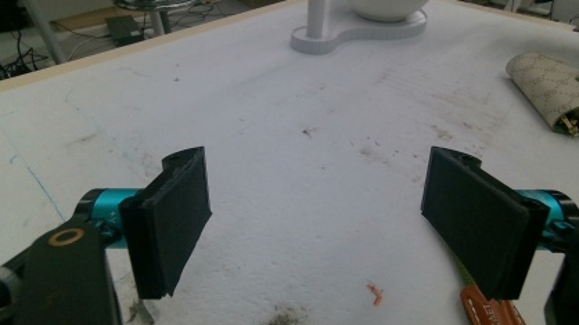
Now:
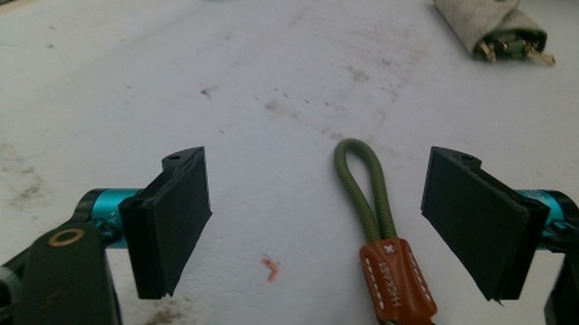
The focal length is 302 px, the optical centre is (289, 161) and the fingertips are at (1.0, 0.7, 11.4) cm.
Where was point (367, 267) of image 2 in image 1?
[470, 307]
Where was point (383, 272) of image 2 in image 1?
[488, 314]
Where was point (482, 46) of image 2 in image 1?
[564, 120]
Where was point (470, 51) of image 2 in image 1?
[551, 124]
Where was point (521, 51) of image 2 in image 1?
out of view
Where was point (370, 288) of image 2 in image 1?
out of view
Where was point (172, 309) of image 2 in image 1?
[290, 314]
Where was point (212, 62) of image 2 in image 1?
[310, 108]
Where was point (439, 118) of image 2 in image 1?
[524, 182]
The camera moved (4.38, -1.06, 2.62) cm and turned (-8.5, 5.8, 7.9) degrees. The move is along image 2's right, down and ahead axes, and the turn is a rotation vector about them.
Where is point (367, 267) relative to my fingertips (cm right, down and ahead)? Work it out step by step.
Match in image 1: (470, 307)
Lens distortion: small
Corrected for the turn = (470, 307) rotated by (8.5, -5.8, -7.9) degrees = (436, 228)
Shift in x = 436 − 367 = 69 px
Pixels from centre = 436 − 289 = 147 px
Depth = (focal length × move right − pixels from centre × move ahead) ÷ shift = (302 × 4.38 − 147 × 2.62) ÷ 69 = (1322.76 − 385.14) ÷ 69 = 937.62 ÷ 69 = 13.6 cm
Right of the camera = (x − centre x) × depth ÷ focal length = (367 − 289) × 13.6 ÷ 302 = 3.5 cm
Down from the camera = (y − centre y) × depth ÷ focal length = (267 − 161) × 13.6 ÷ 302 = 4.8 cm
From the fingertips = (right, down, depth) − fingertips = (3.5, 4.8, 13.6) − (1.0, 0.7, 11.4) = (2.5, 4.1, 2.2) cm
Would closing now pinch that exact spot? no
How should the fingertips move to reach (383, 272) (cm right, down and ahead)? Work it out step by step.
Match in image 1: (488, 314)
Lens distortion: small
Corrected for the turn = (488, 314) rotated by (8.5, -5.8, -7.9) degrees = (452, 231)
Shift in x = 452 − 383 = 69 px
Pixels from centre = 452 − 289 = 163 px
Depth = (focal length × move right − pixels from centre × move ahead) ÷ shift = (302 × 4.38 − 163 × 2.62) ÷ 69 = (1322.76 − 427.06) ÷ 69 = 895.7 ÷ 69 = 13.0 cm
Right of the camera = (x − centre x) × depth ÷ focal length = (383 − 289) × 13.0 ÷ 302 = 4.0 cm
Down from the camera = (y − centre y) × depth ÷ focal length = (272 − 161) × 13.0 ÷ 302 = 4.8 cm
From the fingertips = (right, down, depth) − fingertips = (4.0, 4.8, 13.0) − (1.0, 0.7, 11.4) = (3.0, 4.1, 1.6) cm
Would closing now pinch that exact spot? no
